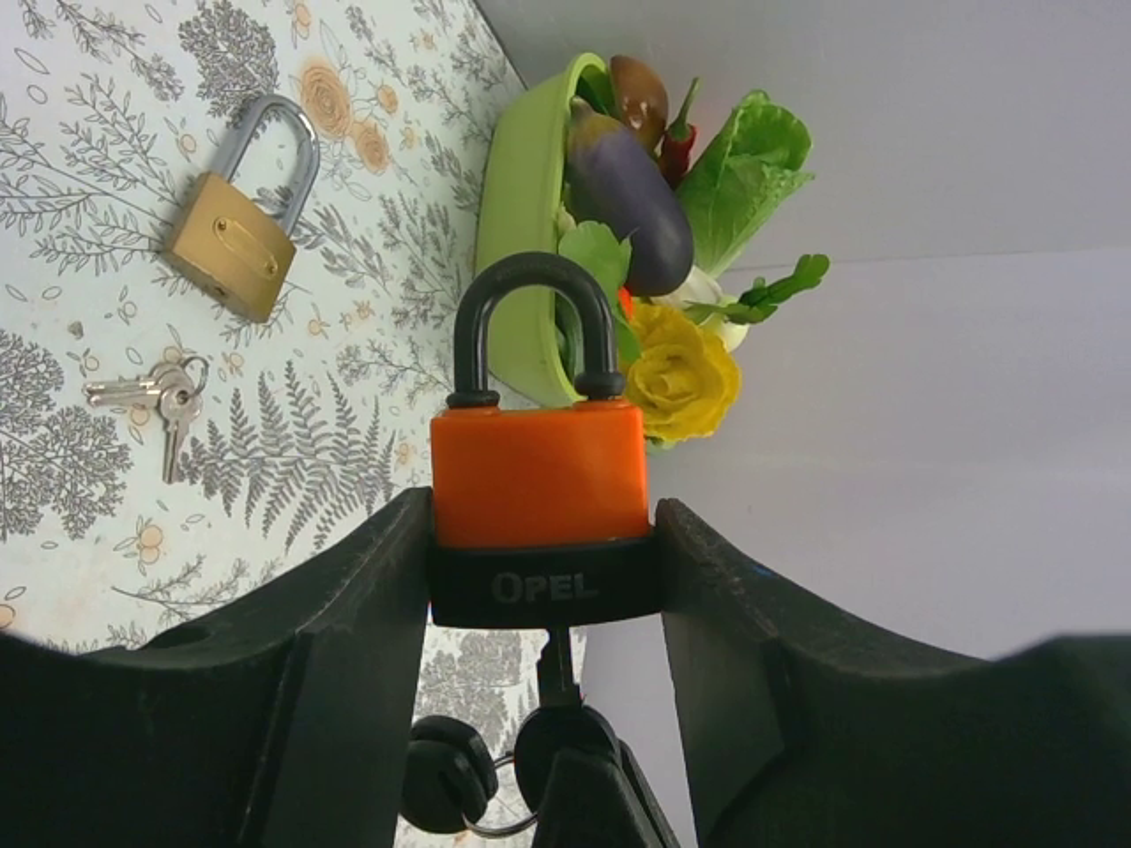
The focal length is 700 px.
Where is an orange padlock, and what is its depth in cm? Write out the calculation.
Pixel: (523, 477)
Edges: (525, 253), (543, 546)
Span in pixels = sqrt((543 - 525)**2 + (546 - 253)**2) = 294 px
Physical span ~ 5.3 cm
Distance from the camera = focal length * physical span / span in pixels = 700 * 5.3 / 294 = 12.6 cm
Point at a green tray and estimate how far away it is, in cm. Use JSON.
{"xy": [520, 202], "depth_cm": 48.8}
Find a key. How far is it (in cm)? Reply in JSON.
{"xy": [179, 405], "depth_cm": 30.3}
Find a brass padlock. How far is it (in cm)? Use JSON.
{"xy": [225, 246], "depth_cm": 31.0}
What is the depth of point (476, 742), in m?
0.15
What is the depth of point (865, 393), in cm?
73.7
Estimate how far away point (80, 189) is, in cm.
26.8
